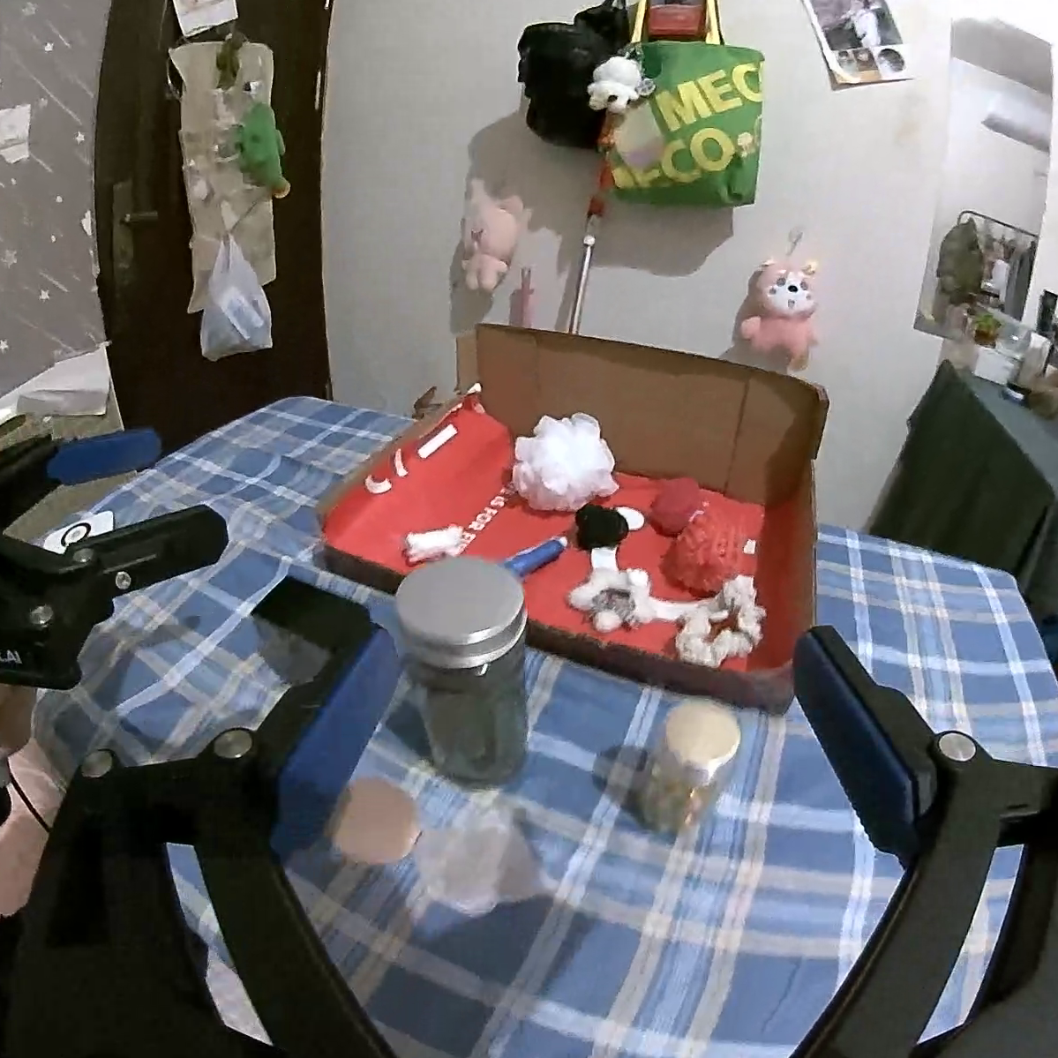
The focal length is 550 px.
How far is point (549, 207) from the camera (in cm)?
127.6
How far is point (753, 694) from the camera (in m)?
0.311
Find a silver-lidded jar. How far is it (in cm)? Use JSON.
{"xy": [468, 670], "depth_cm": 21.3}
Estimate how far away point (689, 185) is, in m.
0.995
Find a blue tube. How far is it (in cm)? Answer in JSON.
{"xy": [539, 557], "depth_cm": 41.6}
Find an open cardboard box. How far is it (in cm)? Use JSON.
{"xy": [649, 396], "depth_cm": 52.5}
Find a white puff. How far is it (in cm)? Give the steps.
Pixel: (566, 462)
Endpoints: (558, 418), (567, 511)
Apparent size = sqrt((567 - 558)**2 + (511 - 418)**2) = 93 px
Physical size ~ 8.6 cm
Distance from the camera = focal length * physical size / apparent size = 550 * 8.6 / 93 = 50.9 cm
